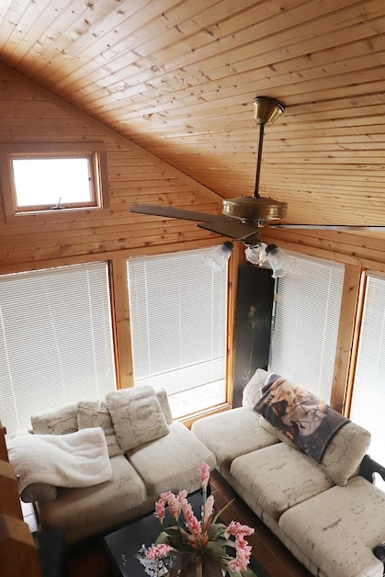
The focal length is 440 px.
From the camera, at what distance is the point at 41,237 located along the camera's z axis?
4.03 meters

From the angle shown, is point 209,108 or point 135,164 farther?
point 135,164

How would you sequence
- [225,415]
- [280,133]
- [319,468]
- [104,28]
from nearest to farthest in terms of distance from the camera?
[104,28], [280,133], [319,468], [225,415]

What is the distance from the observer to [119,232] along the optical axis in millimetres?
4429

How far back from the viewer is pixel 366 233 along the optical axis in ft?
12.9

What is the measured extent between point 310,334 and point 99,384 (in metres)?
2.35

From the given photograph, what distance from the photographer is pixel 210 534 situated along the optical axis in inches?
103

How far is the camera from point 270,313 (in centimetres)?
519

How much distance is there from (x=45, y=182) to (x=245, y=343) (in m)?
2.90

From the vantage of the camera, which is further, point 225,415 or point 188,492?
point 225,415

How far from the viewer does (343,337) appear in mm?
4388

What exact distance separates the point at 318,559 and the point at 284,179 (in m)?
2.79

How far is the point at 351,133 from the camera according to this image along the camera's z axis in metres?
2.27

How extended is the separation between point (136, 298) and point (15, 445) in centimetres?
188

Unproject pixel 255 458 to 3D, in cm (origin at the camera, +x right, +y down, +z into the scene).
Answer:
(58, 155, 402)

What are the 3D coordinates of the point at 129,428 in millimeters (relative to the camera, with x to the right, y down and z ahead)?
(-610, 1341, 4171)

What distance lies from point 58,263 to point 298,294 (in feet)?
8.47

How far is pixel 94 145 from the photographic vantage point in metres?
4.02

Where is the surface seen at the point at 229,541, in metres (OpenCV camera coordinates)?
(0.21, 1.49, 2.58)

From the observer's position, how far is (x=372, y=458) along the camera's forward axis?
407 cm

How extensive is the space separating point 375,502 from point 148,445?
2.00 m

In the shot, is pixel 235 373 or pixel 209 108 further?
pixel 235 373

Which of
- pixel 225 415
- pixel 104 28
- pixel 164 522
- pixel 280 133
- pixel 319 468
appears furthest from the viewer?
pixel 225 415
